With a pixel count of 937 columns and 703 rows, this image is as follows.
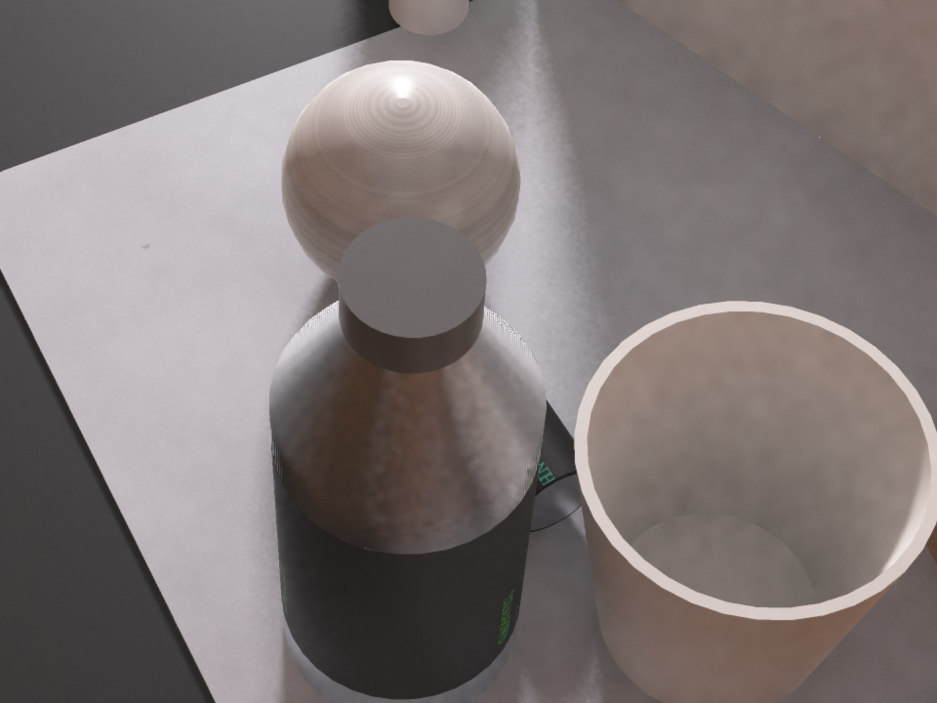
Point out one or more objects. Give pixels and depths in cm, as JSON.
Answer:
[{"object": "bottle", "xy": [405, 474], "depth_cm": 44.7}, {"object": "cup", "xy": [747, 496], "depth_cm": 56.6}]

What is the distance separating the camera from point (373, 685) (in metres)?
0.522

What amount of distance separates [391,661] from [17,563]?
0.115 metres

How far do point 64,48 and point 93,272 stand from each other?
0.088 metres

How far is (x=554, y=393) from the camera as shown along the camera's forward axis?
0.597m

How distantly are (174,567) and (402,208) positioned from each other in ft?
0.368

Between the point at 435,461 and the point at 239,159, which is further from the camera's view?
the point at 239,159

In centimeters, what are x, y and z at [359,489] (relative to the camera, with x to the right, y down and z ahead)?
(-2.3, 2.9, 45.1)

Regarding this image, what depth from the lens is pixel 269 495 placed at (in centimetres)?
57.5

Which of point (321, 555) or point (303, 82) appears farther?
point (303, 82)

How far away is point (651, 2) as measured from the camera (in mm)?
669

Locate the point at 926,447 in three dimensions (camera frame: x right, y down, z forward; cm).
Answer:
(10.7, 2.2, 49.8)

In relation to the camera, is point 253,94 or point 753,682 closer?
point 753,682

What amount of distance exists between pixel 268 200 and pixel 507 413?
19.7cm

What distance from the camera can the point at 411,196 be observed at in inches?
22.12

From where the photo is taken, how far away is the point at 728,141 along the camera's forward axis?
0.651 metres

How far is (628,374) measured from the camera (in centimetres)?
51.4

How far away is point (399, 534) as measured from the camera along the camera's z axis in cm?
45.7
